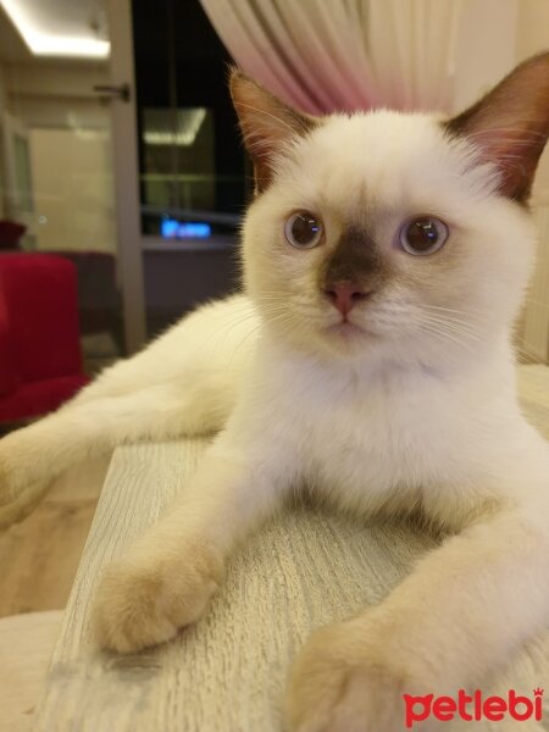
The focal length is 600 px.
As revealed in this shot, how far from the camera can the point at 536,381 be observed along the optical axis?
1.55 m

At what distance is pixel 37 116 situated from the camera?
12.2ft

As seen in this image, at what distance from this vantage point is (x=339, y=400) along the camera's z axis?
83 centimetres

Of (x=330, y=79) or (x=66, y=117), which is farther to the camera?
(x=66, y=117)

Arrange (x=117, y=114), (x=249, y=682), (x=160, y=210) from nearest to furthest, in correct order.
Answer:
(x=249, y=682)
(x=117, y=114)
(x=160, y=210)

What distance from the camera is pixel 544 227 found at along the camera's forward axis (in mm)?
2219

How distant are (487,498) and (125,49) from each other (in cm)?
328

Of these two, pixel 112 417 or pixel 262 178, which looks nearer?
pixel 262 178

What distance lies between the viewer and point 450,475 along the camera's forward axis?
30.7 inches

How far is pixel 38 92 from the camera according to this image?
12.1 ft

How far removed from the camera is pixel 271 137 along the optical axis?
0.95 m

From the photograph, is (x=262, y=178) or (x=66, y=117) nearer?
(x=262, y=178)

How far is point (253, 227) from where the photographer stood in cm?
91

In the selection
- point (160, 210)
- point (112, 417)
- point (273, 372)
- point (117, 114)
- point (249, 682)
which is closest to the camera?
point (249, 682)

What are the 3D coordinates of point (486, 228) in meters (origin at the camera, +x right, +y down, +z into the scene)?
(0.27, -0.18, 0.77)

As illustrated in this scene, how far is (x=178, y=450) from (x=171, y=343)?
34 cm

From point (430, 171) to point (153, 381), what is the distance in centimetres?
77

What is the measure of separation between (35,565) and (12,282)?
3.77 ft

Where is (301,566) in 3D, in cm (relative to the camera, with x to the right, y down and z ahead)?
(3, 25, 74)

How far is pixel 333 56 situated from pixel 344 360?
79.7 inches

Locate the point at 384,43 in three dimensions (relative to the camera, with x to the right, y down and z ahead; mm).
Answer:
(422, -1235, 2303)

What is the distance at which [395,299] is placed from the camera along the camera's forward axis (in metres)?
0.72

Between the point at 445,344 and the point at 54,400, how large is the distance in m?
2.01
